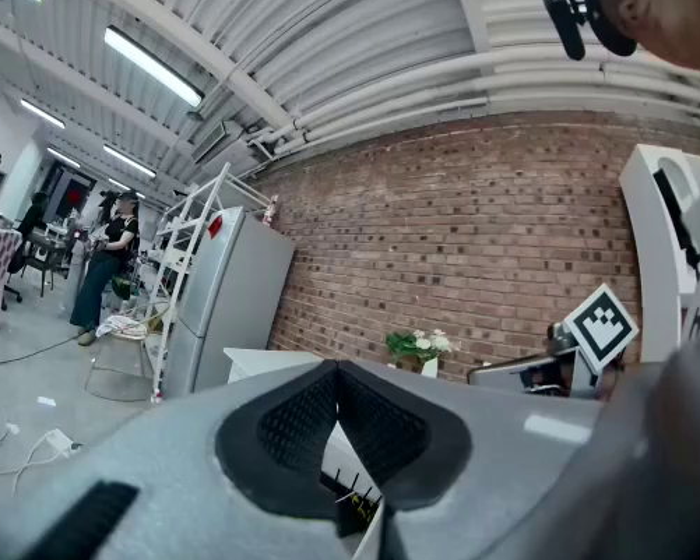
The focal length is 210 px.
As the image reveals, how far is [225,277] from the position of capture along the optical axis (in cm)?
115.2

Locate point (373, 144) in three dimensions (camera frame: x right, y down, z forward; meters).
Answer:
(0.217, -1.146, 1.577)

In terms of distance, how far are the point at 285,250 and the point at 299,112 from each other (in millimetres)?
1330

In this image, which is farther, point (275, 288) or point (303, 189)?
point (303, 189)

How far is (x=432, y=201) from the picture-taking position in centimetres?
119.5

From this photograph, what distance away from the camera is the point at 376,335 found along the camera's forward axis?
3.832 ft

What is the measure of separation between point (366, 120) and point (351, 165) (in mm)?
393

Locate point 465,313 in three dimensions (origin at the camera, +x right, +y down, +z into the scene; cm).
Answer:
(56.2, 17.0, 96.6)

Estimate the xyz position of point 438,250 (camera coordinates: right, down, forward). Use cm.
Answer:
(48.4, -15.5, 111.0)

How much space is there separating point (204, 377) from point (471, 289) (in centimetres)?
159.3

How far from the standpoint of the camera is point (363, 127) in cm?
144.0

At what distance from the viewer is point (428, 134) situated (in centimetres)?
132.6

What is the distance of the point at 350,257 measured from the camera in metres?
1.40

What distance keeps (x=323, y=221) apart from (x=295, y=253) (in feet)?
1.16

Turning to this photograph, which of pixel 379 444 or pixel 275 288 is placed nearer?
pixel 379 444

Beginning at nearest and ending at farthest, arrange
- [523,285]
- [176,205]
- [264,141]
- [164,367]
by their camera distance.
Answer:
[523,285], [164,367], [264,141], [176,205]

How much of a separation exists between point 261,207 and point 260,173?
3.148 feet

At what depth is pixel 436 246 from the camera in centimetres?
112.0

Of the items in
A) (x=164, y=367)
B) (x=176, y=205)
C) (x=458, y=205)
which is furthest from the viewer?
(x=176, y=205)

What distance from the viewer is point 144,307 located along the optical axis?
1812 mm

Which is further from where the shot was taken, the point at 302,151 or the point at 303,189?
the point at 302,151

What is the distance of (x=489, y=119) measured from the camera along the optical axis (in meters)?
1.09

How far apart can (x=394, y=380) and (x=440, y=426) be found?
0.111 feet
